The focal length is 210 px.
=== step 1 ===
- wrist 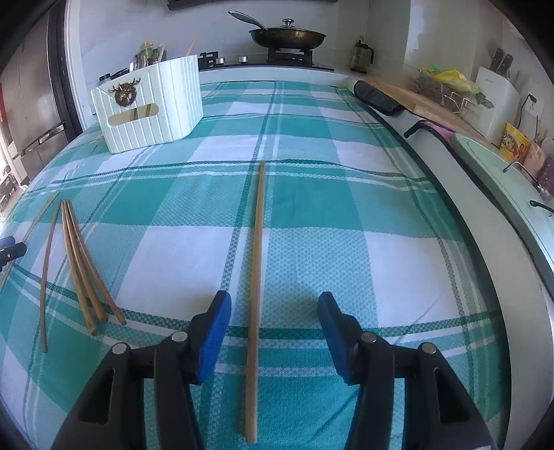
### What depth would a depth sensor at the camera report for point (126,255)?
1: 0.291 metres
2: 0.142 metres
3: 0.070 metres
2: 0.142 metres

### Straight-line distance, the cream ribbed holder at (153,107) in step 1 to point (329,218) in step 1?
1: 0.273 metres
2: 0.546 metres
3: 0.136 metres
1: 0.273 metres

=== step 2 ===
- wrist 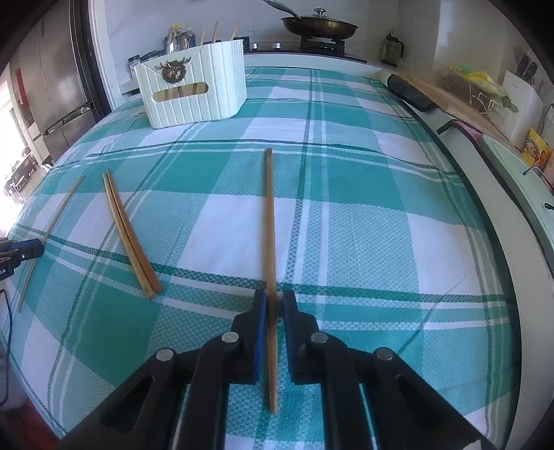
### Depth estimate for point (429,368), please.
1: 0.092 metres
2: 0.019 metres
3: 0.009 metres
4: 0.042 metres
1: 0.092 metres

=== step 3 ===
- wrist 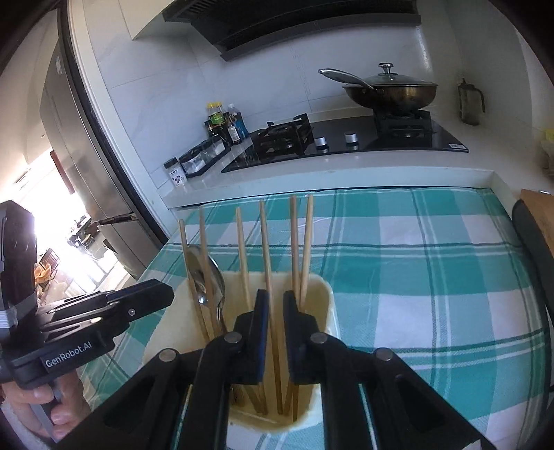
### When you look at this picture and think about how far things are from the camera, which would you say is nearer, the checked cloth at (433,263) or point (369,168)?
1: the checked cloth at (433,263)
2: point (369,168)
1: the checked cloth at (433,263)

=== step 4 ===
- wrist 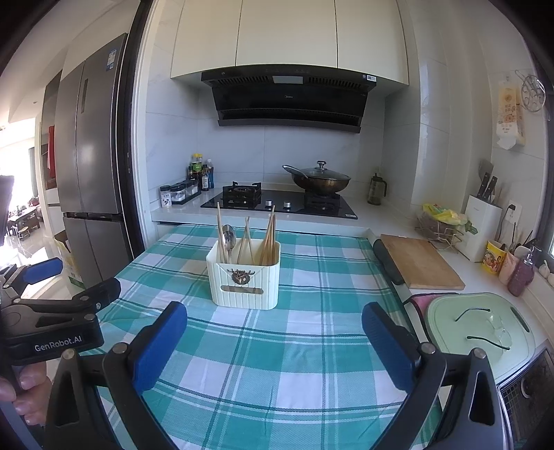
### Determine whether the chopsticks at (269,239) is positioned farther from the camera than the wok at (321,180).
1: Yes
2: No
2: No

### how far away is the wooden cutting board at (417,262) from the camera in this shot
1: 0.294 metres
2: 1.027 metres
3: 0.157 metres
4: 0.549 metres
4: 0.549 metres

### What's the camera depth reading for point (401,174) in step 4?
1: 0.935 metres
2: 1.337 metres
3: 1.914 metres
1: 0.935 metres

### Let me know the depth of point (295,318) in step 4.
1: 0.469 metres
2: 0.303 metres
1: 0.469 metres

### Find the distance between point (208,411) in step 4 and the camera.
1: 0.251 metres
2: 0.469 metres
1: 0.251 metres

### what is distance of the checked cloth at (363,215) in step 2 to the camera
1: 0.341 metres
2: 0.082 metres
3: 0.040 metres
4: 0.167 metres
4: 0.167 metres

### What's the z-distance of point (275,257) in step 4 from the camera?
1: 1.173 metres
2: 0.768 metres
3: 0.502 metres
3: 0.502 metres

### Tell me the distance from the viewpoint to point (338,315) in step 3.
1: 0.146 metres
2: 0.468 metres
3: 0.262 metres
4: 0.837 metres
3: 0.262 metres

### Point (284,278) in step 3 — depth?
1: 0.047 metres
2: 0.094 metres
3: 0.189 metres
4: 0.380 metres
3: 0.189 metres

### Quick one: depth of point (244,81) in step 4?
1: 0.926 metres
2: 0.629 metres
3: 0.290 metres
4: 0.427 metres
1: 0.926 metres

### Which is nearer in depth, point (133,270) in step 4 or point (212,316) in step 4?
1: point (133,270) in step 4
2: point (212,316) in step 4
2: point (212,316) in step 4

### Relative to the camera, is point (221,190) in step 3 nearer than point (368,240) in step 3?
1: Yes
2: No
2: No

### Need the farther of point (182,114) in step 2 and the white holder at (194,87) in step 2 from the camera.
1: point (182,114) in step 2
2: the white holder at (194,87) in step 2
1: point (182,114) in step 2

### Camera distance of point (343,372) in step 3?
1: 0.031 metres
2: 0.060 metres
2: 0.060 metres

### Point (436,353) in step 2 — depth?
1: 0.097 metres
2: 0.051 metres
1: 0.097 metres

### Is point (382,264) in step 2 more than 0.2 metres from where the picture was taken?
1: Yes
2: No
2: No

